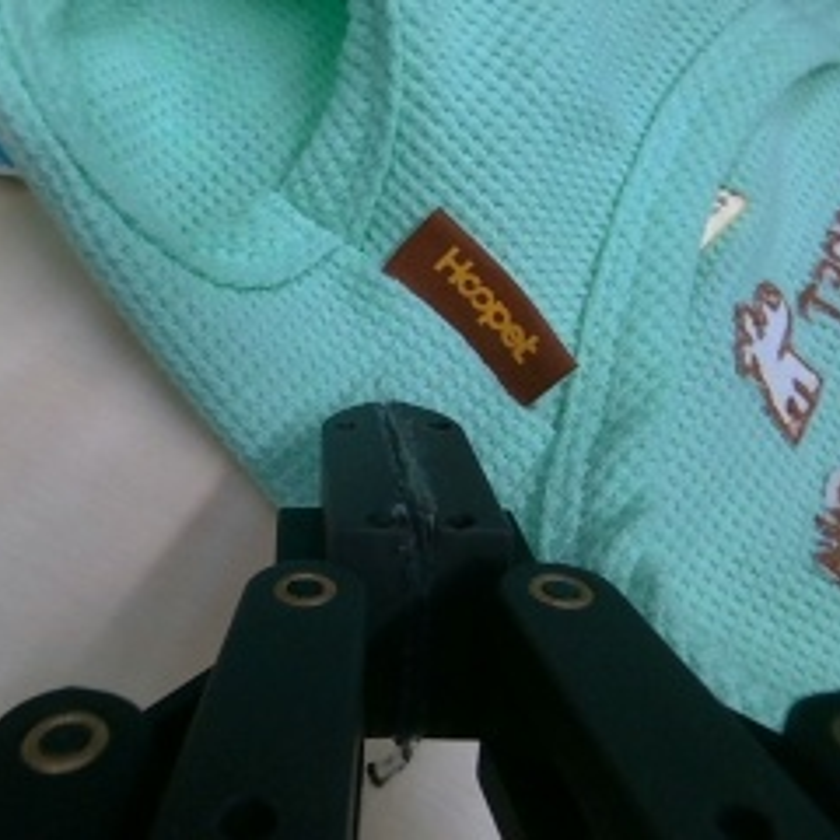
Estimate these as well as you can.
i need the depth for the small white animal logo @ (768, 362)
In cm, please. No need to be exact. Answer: Around 11 cm.
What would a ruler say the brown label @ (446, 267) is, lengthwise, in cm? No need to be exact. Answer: 3 cm, roughly.
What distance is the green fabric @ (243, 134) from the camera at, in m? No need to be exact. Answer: 0.10 m, roughly.
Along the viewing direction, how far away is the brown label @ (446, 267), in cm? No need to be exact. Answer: The camera is 10 cm from the brown label @ (446, 267).
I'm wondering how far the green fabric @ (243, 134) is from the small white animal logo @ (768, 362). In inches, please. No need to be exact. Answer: Just about 3 in.
